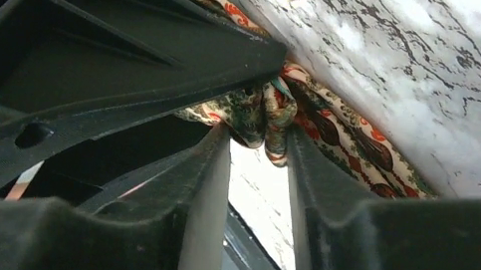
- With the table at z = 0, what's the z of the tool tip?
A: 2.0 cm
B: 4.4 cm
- A: 2.0 cm
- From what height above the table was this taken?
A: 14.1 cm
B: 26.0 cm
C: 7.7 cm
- C: 7.7 cm
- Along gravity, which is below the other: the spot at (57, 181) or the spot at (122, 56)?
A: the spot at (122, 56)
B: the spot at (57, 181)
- A: the spot at (122, 56)
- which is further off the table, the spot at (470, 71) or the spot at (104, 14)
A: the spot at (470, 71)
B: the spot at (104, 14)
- B: the spot at (104, 14)
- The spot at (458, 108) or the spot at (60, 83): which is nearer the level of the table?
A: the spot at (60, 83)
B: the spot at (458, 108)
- B: the spot at (458, 108)
